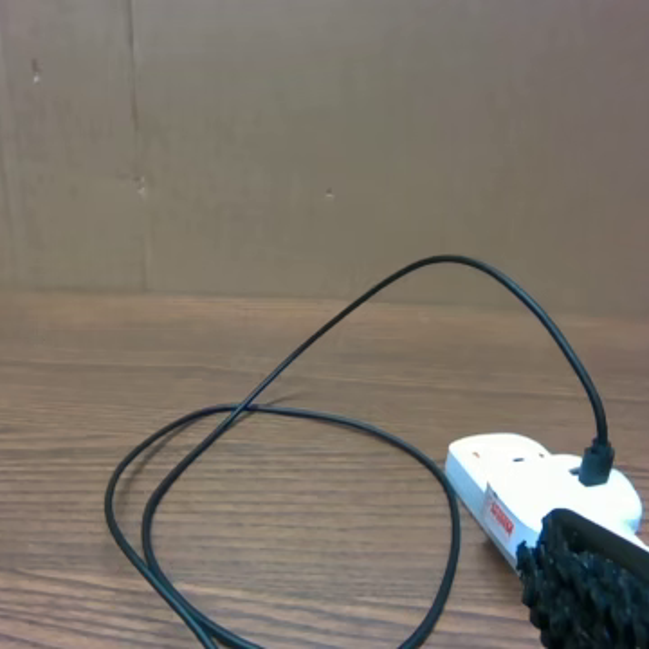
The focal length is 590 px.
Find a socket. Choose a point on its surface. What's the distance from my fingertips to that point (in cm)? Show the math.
Where the fingertips would meet: at (253, 536), depth ≈ 9.5 cm
Socket: at (521, 487), depth ≈ 29.7 cm
Forward = object depth - fingertip depth = 29.7 - 9.5 = 20.2 cm
Right of the fingertips ≈ 13.7 cm
Down from the fingertips ≈ 5.0 cm
Straight-line distance = sqrt(forward^2 + right^2 + down^2) = sqrt(20.2^2 + 13.7^2 + 5.0^2) = 24.9 cm
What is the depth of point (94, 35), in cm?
55.2
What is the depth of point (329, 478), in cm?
37.9
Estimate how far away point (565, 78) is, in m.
0.524
